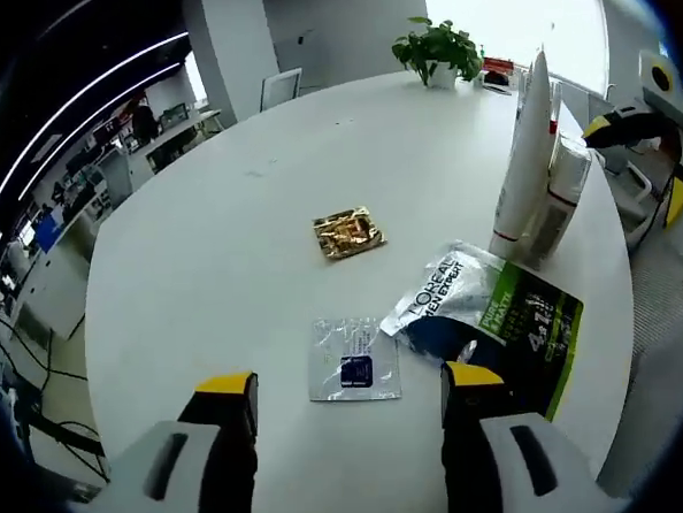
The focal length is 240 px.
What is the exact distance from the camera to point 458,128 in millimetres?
417

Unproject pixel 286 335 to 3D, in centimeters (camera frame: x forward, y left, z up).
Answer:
(18.4, 4.4, -6.3)

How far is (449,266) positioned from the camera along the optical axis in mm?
198

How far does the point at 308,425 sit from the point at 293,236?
0.189 m

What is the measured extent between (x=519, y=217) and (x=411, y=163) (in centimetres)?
21.1

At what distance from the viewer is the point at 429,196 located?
270mm

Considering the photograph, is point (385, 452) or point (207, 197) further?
point (207, 197)

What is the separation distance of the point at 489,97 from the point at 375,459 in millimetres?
1056

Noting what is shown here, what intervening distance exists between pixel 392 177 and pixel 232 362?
28.4 cm

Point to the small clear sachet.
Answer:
(353, 369)

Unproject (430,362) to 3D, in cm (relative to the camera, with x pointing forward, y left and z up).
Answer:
(14.8, -6.1, -7.3)

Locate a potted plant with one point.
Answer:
[436,53]

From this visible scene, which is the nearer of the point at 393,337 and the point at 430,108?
the point at 393,337

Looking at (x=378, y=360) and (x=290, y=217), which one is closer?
(x=378, y=360)

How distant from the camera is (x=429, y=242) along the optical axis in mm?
223

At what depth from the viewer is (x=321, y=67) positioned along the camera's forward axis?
2.329m

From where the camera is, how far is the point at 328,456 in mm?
117

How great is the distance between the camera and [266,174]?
1.268 feet

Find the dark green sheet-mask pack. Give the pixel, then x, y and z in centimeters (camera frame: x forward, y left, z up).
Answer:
[491,319], at (15.5, -11.4, -4.8)

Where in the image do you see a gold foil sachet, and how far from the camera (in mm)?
(347,231), 249 mm

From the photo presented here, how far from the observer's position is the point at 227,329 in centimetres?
19.5
